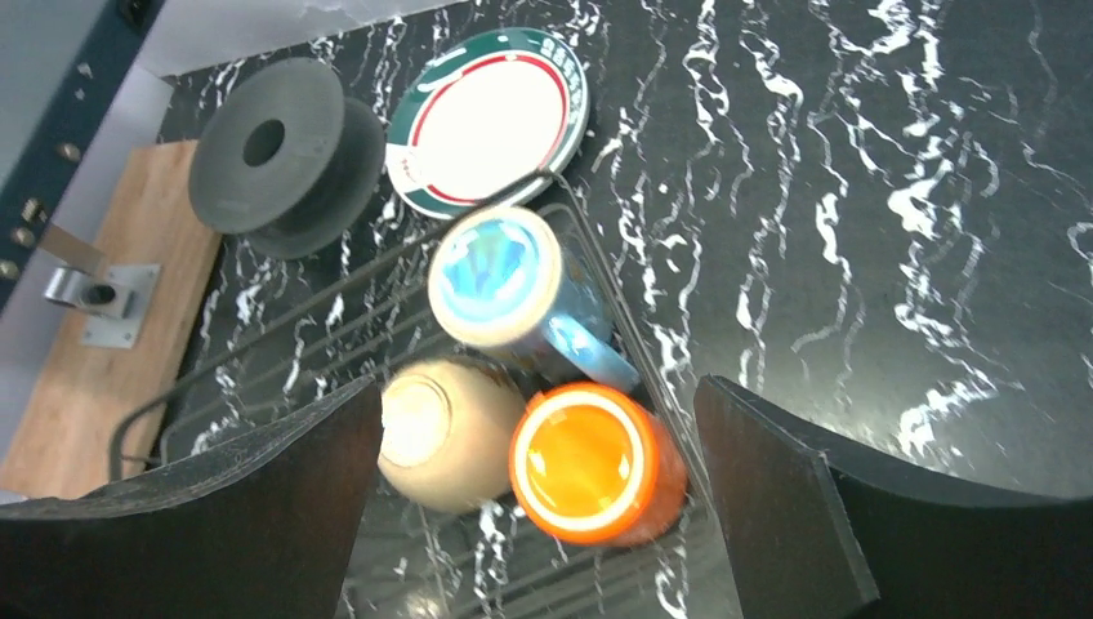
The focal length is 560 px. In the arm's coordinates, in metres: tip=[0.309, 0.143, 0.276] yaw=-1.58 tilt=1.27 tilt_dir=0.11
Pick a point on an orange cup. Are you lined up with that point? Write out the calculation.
Orange cup: at (597, 470)
Spot straight below the gripper: (643, 453)
Offset right in the picture ≈ -0.025 m
Offset up in the picture ≈ -0.007 m
Picture right, in the arm's axes = (cos(yaw), sin(yaw)) = (cos(-1.58), sin(-1.58)) = (-0.009, -1.000)
Picture up, in the arm's axes = (-sin(yaw), cos(yaw)) = (1.000, -0.009)
Move = offset right × picture right + offset up × picture up = -0.025 × (-0.009, -1.000) + (-0.007) × (1.000, -0.009) = (-0.007, 0.025) m
Target = tip + move = (0.309, 0.143) + (-0.007, 0.025) = (0.302, 0.168) m
Distance to move = √((-0.007)² + 0.025²) = 0.026 m
Lined up (within 0.02 m)? 0.026 ≥ 0.02, so no
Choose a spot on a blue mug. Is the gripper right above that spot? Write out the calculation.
Blue mug: at (517, 303)
Spot straight below the gripper: (643, 453)
Offset right in the picture ≈ -0.056 m
Offset up in the picture ≈ 0.077 m
Picture right, in the arm's axes = (cos(yaw), sin(yaw)) = (cos(-1.58), sin(-1.58)) = (-0.009, -1.000)
Picture up, in the arm's axes = (-sin(yaw), cos(yaw)) = (1.000, -0.009)
Move = offset right × picture right + offset up × picture up = -0.056 × (-0.009, -1.000) + 0.077 × (1.000, -0.009) = (0.078, 0.055) m
Target = tip + move = (0.309, 0.143) + (0.078, 0.055) = (0.387, 0.198) m
Distance to move = √(0.078² + 0.055²) = 0.095 m
Lined up (within 0.02 m)? 0.095 ≥ 0.02, so no
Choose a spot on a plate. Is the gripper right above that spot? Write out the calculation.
Plate: at (491, 112)
Spot straight below the gripper: (643, 453)
Offset right in the picture ≈ -0.136 m
Offset up in the picture ≈ 0.331 m
Picture right, in the arm's axes = (cos(yaw), sin(yaw)) = (cos(-1.58), sin(-1.58)) = (-0.009, -1.000)
Picture up, in the arm's axes = (-sin(yaw), cos(yaw)) = (1.000, -0.009)
Move = offset right × picture right + offset up × picture up = -0.136 × (-0.009, -1.000) + 0.331 × (1.000, -0.009) = (0.332, 0.133) m
Target = tip + move = (0.309, 0.143) + (0.332, 0.133) = (0.641, 0.276) m
Distance to move = √(0.332² + 0.133²) = 0.358 m
Lined up (within 0.02 m)? 0.358 ≥ 0.02, so no
